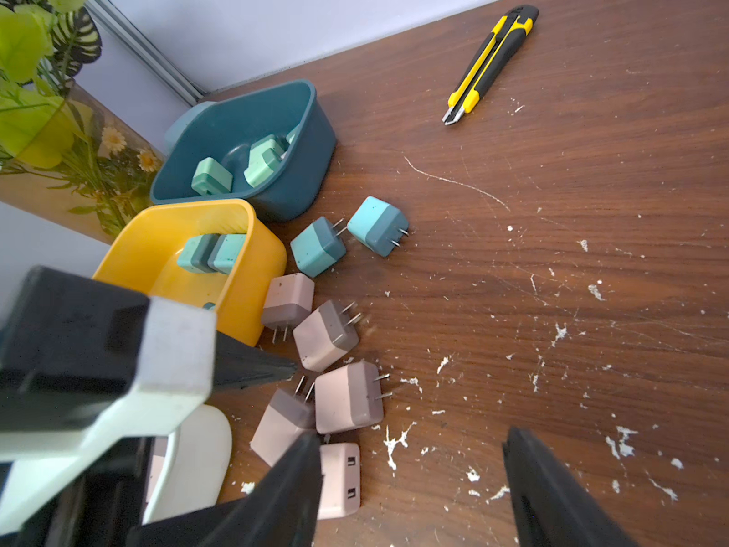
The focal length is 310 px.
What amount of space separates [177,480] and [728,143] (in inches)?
19.02

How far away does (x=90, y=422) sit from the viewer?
3.80 inches

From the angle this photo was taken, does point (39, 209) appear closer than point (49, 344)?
No

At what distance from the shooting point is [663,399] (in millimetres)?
163

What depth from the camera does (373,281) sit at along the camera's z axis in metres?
0.311

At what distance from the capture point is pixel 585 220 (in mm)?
233

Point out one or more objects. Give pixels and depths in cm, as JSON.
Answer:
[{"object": "yellow bin", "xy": [242, 308], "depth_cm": 30.9}, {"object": "table", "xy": [615, 236], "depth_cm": 21.6}]

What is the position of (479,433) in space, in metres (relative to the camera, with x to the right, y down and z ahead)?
(0.081, 0.105, 0.206)

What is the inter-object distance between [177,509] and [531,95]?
482 millimetres

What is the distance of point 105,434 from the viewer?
0.323 ft

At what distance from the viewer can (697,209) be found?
196 millimetres

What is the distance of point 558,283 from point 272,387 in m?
0.273

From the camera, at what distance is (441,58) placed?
1.436ft

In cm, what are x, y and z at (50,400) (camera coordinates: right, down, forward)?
(-7.4, 2.8, 8.3)

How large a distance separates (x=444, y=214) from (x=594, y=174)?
13.6 centimetres

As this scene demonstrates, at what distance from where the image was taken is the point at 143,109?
0.687 m

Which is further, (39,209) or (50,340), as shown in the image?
(39,209)
